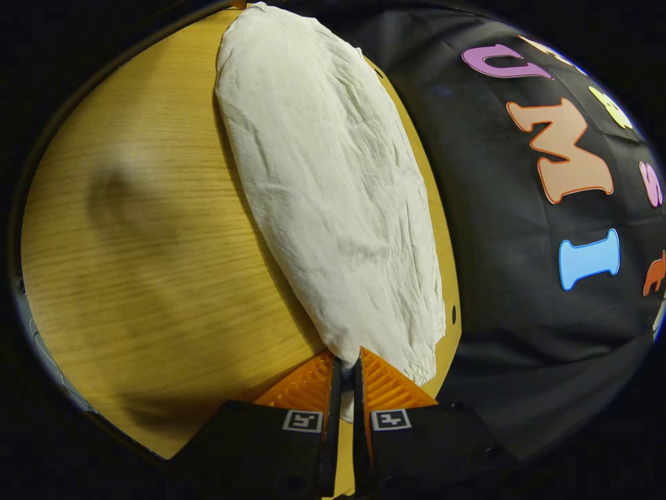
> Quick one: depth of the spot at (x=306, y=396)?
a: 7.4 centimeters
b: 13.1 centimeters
a
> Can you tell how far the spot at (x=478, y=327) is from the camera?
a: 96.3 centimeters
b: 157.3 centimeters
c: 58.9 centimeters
c
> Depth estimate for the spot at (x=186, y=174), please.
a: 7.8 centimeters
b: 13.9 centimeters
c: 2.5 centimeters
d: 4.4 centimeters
a
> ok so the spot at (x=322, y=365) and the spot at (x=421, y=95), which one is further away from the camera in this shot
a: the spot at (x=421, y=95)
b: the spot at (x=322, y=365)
a
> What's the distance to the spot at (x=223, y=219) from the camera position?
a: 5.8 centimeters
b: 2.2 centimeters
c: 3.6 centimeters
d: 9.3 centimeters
d
